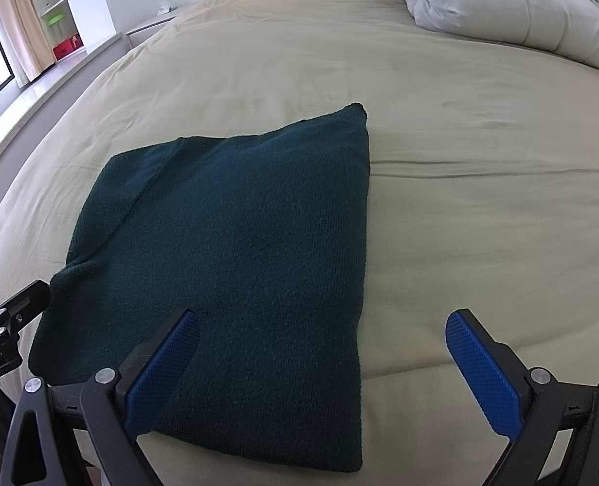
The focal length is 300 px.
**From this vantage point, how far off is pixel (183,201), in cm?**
The camera is 24.7 cm from pixel (183,201).

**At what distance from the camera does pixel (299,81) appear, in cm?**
The camera is 39.0 cm from pixel (299,81).

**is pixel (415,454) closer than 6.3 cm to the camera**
no

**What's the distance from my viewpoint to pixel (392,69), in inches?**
The camera is 15.5 in from pixel (392,69).

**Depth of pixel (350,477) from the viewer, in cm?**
Close to 13.9 cm.

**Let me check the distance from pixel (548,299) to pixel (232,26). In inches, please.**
Estimated: 33.9 in.

